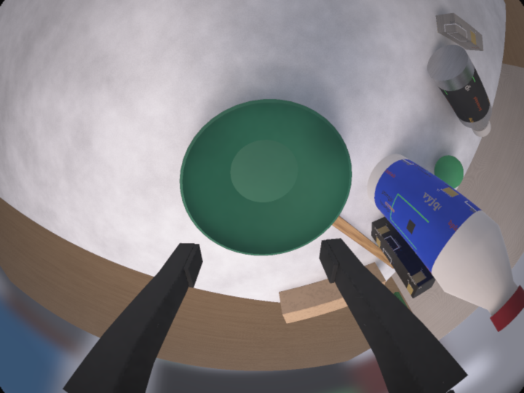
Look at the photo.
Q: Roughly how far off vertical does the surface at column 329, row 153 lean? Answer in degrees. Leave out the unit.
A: 41
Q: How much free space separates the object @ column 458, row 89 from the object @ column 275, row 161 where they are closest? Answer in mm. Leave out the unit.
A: 128
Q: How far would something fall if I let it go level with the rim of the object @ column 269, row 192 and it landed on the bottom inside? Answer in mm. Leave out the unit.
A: 34
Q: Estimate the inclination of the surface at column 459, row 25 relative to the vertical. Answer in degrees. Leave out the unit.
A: 89
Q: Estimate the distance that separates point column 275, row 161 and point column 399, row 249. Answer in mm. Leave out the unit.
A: 154
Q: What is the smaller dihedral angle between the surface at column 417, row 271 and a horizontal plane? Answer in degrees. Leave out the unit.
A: 90
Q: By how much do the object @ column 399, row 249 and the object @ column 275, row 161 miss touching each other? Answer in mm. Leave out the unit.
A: 84
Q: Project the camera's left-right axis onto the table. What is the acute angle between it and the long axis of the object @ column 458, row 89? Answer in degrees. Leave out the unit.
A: 26
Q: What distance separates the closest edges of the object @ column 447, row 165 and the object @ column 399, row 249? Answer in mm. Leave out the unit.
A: 75
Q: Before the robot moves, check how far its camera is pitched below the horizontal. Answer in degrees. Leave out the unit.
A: 60
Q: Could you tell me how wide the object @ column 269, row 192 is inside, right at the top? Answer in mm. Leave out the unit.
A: 120
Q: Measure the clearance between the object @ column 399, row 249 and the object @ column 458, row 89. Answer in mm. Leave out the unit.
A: 148
